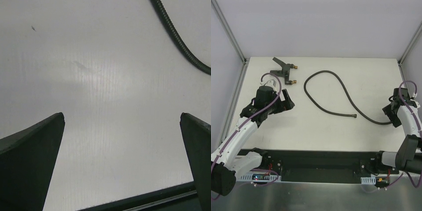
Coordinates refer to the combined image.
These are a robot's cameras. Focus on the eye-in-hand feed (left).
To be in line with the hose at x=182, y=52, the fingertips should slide 4.1in to the right.
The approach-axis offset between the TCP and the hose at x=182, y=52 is 7.7in.
